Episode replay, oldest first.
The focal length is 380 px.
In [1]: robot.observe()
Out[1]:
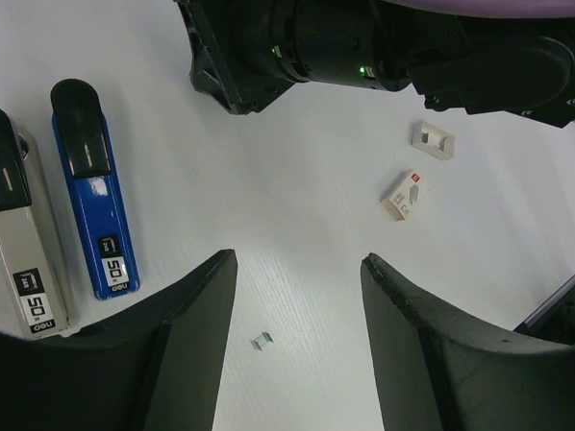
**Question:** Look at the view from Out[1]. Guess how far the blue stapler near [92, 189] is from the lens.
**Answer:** Approximately 24.6 cm.

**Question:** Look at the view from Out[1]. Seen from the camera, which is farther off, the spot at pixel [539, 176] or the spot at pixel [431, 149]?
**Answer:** The spot at pixel [539, 176].

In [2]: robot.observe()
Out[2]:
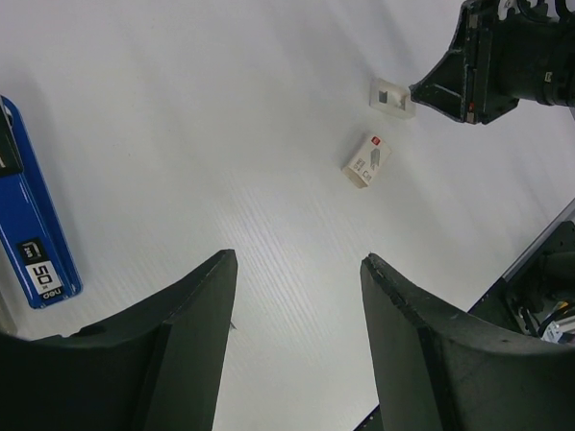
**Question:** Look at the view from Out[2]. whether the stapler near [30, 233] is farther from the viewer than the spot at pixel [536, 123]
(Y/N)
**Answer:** N.

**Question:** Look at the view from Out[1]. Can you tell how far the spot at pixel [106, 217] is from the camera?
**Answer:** Approximately 25.0 cm.

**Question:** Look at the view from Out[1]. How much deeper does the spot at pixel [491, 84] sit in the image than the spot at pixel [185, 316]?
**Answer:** Approximately 5.6 cm.

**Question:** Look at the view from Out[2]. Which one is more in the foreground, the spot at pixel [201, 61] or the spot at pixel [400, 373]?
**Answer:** The spot at pixel [400, 373].

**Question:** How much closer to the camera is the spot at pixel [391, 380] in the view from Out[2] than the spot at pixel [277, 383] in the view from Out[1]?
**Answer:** 22.5 cm.

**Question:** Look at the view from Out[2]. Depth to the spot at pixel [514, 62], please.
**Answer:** Approximately 27.9 cm.

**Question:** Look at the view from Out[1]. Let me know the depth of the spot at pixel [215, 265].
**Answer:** Approximately 12.6 cm.

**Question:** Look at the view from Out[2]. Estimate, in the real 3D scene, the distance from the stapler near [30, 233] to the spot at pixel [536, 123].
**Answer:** Approximately 64.0 cm.

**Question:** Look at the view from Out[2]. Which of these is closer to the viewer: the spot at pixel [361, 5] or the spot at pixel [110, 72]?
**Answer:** The spot at pixel [110, 72].

